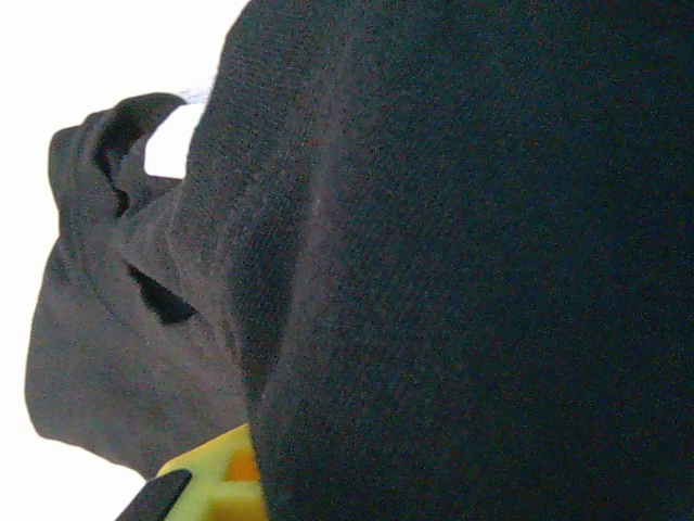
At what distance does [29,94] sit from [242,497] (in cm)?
27.0

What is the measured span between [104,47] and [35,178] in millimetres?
83

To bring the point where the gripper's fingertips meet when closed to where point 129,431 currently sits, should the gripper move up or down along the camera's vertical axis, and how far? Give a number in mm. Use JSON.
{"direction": "down", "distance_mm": 44}

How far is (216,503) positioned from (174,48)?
256 millimetres

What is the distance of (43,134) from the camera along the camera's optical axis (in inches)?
9.19

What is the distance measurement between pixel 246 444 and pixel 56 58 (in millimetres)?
264

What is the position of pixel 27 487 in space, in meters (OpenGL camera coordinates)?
(-0.176, -0.122, -0.230)

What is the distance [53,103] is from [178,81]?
2.72 inches

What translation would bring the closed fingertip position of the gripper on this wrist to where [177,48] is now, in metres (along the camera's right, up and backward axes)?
(-0.100, 0.159, -0.148)

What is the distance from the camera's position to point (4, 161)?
231 millimetres

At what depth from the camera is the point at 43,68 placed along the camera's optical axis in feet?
0.77

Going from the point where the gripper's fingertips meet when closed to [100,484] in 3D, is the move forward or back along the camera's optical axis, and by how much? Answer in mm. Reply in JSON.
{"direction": "forward", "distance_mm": 141}

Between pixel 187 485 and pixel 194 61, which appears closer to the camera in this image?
pixel 187 485

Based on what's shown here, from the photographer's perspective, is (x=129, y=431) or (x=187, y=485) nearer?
(x=187, y=485)

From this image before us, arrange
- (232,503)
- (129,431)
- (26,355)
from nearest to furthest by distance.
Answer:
(232,503) → (129,431) → (26,355)

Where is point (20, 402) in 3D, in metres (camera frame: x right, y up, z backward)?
(-0.180, -0.075, -0.230)

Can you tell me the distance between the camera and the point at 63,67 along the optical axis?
0.23m

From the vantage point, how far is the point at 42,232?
23.3cm

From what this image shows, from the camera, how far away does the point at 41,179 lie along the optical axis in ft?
0.77

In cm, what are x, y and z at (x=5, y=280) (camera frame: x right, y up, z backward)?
(-18.8, -0.9, -23.1)

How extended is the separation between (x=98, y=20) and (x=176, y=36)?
0.04 m

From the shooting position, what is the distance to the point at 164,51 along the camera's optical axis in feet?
0.79

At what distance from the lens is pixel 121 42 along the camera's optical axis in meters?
0.24

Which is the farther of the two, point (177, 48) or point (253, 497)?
point (177, 48)

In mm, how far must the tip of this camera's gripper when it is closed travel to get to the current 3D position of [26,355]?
225

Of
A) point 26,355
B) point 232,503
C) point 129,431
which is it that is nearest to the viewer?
point 232,503

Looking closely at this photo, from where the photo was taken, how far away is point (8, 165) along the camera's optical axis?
232 mm
